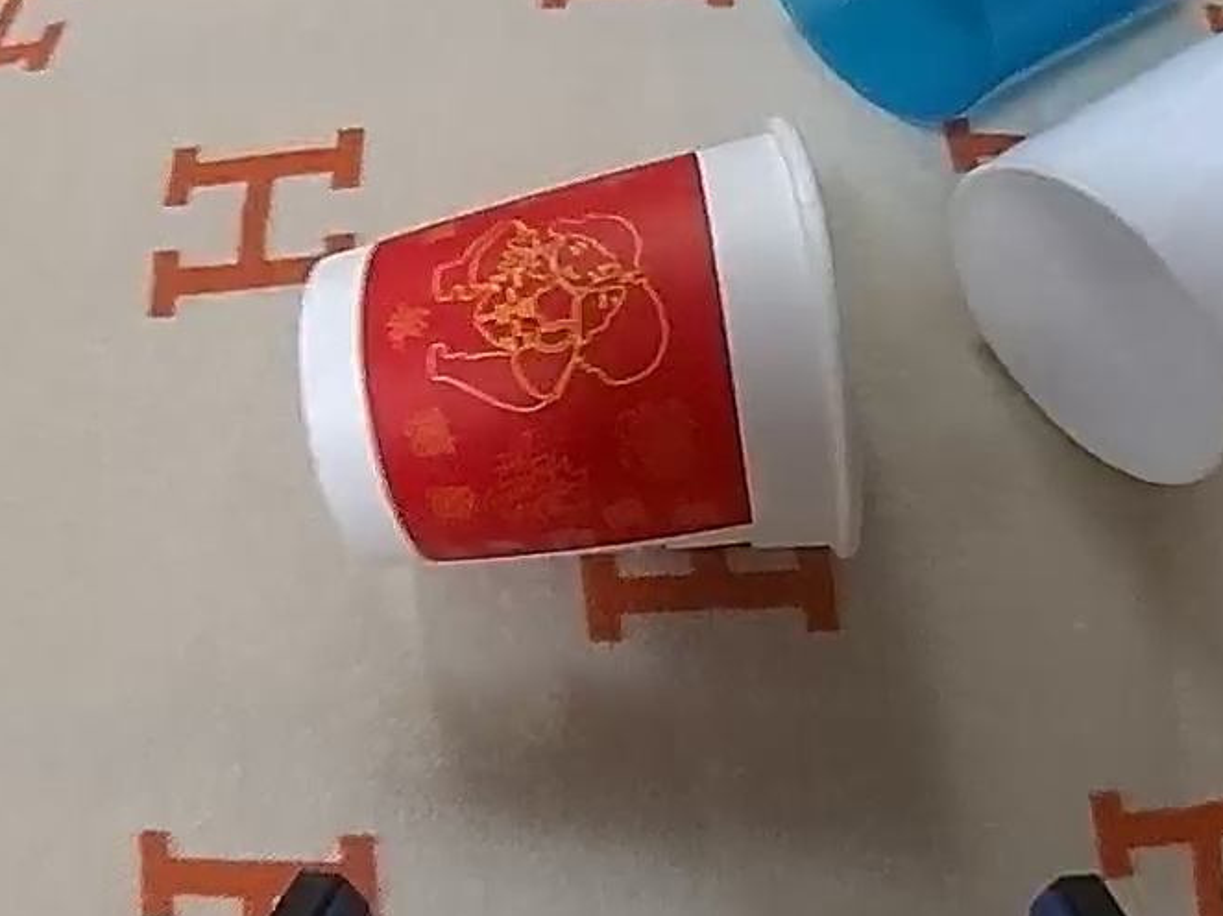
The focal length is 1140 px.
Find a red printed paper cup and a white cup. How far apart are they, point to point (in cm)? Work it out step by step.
Red printed paper cup: at (595, 364), depth ≈ 15.7 cm
White cup: at (1170, 248), depth ≈ 17.2 cm
Difference across the image ≈ 9.6 cm
Depth difference = 17.2 − 15.7 = 1.5 cm
Total distance = √(difference across the image² + depth difference²) = √(9.6² + 1.5²) = 9.7 cm
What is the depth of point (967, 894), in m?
0.199
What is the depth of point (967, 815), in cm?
20.3
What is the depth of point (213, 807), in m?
0.195
